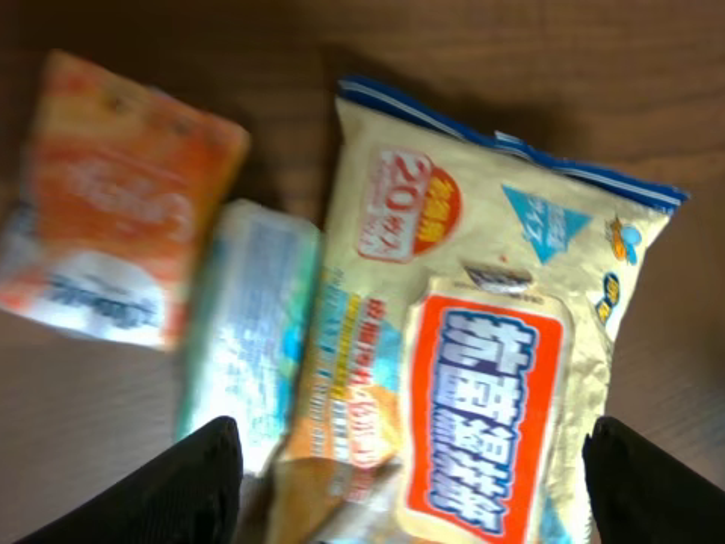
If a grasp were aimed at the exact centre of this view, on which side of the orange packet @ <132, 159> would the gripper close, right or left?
right

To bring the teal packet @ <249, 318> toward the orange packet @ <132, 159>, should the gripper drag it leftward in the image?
yes

